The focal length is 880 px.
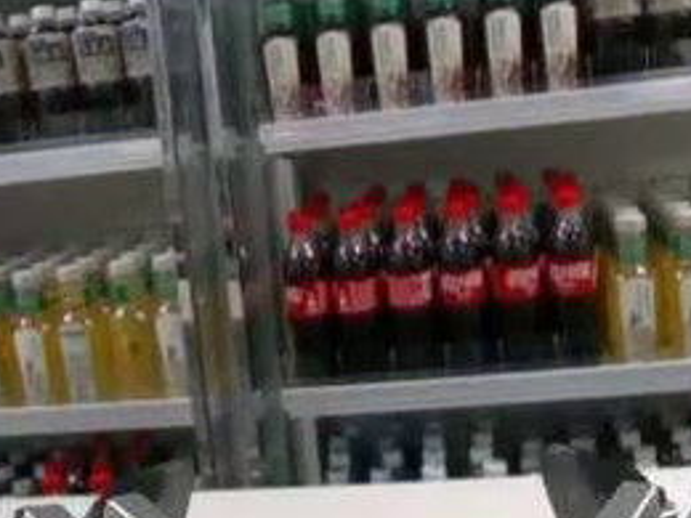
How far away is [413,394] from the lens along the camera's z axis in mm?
1153

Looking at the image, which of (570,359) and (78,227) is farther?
(78,227)

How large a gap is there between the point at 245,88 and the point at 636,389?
0.634 meters

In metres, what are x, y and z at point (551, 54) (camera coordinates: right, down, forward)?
(0.265, -0.262, 1.137)

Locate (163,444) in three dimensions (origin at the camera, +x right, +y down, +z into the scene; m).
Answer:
(-0.289, 0.296, 1.394)

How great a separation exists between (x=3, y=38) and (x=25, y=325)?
0.405 m

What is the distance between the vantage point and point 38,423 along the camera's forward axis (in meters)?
1.230

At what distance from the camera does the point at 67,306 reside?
1241 mm

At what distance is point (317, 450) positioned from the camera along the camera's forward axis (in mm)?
1358

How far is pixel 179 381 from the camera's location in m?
1.215

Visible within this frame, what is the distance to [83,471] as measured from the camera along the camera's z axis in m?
1.310

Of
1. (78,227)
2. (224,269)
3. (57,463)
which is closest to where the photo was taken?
(224,269)

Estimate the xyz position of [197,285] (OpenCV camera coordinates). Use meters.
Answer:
(-0.180, 0.033, 1.076)

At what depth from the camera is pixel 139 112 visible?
124.1 centimetres

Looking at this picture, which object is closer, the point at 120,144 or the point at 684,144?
the point at 120,144

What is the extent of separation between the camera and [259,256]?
47.36 inches

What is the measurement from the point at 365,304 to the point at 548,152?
45.4 centimetres

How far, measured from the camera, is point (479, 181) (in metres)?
1.445

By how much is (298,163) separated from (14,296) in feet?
1.594

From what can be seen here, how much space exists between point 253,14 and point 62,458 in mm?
718

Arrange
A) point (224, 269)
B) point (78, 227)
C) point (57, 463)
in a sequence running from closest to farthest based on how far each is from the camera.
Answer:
point (224, 269) < point (57, 463) < point (78, 227)

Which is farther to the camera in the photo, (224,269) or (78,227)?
(78,227)

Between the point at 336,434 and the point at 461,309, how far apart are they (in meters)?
0.364
